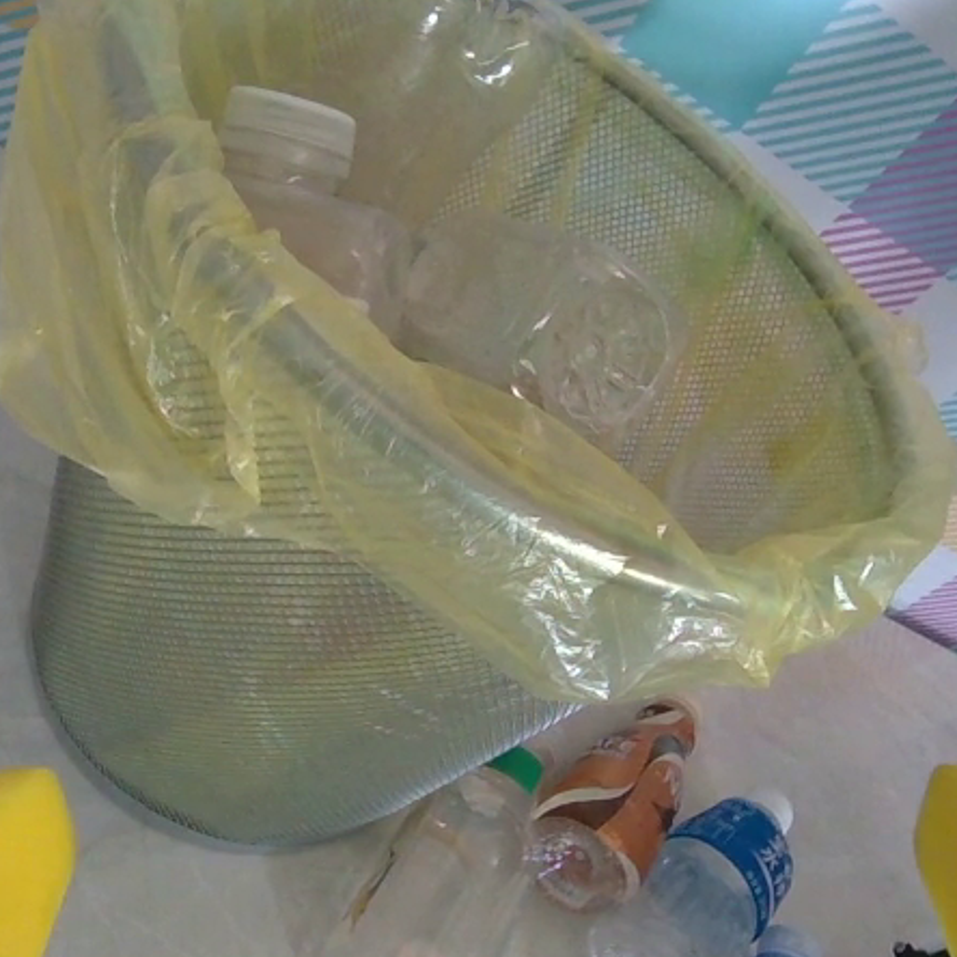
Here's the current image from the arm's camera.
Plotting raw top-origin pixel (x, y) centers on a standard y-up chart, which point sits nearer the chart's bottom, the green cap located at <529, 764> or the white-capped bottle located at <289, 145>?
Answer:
the white-capped bottle
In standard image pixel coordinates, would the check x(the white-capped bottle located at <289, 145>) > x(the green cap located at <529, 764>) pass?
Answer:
no
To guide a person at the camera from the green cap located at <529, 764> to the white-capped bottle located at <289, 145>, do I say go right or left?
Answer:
left
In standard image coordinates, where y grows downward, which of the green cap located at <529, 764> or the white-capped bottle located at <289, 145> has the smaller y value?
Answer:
the white-capped bottle
